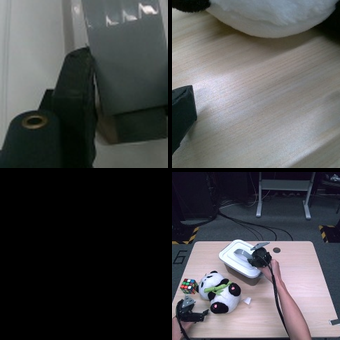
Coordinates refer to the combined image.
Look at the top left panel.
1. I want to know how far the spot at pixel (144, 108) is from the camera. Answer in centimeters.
9.7cm
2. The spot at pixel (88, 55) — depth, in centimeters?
9.6cm
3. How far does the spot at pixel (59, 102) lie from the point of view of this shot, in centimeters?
7.4cm
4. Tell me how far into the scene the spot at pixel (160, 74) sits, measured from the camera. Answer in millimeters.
94mm
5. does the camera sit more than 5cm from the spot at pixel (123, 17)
Yep
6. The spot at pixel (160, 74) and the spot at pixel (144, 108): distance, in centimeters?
1.2cm
